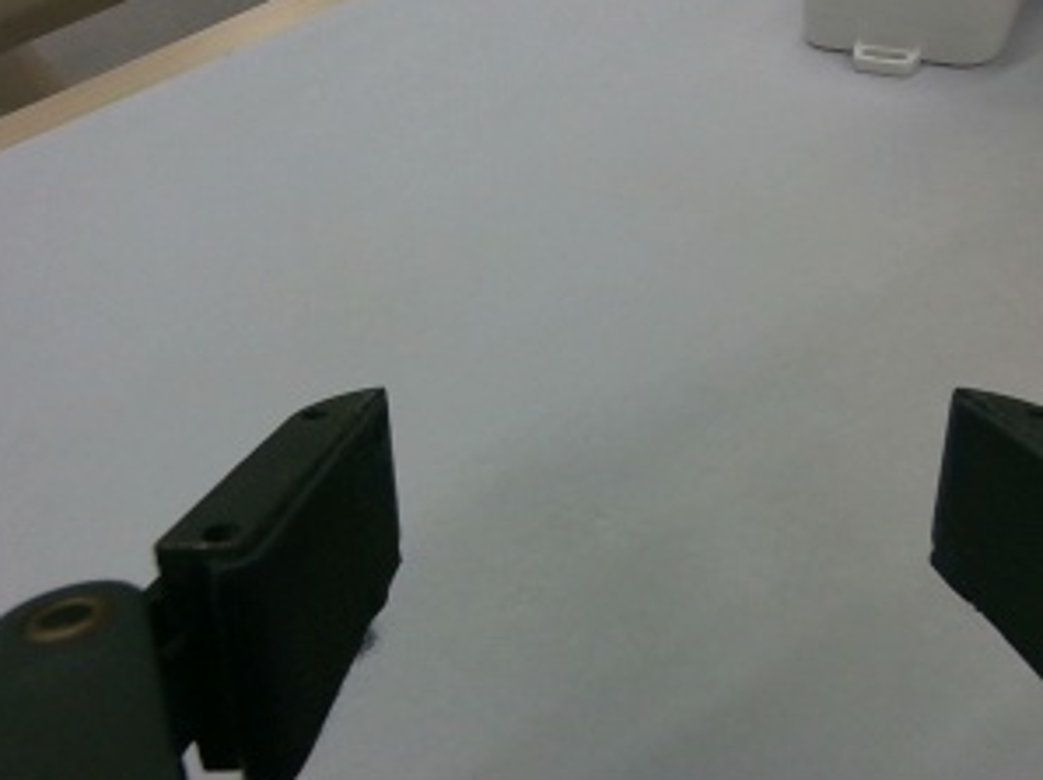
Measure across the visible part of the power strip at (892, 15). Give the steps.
Actual size ≈ 6.9 cm
Edge pixels: (803, 15), (1016, 15)
Size in pixels = 1016 - 803 = 213 px
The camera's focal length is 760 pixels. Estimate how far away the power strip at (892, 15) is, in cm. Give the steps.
Depth = focal length · actual size / size in pixels = 760 · 6.9 / 213 = 24.6 cm
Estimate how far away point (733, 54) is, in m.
0.291
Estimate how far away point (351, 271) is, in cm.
25.1
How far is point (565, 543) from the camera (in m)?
0.177
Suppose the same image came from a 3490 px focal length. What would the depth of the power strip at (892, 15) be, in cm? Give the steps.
Depth = focal length · actual size / size in pixels = 3490 · 6.9 / 213 = 113.1 cm
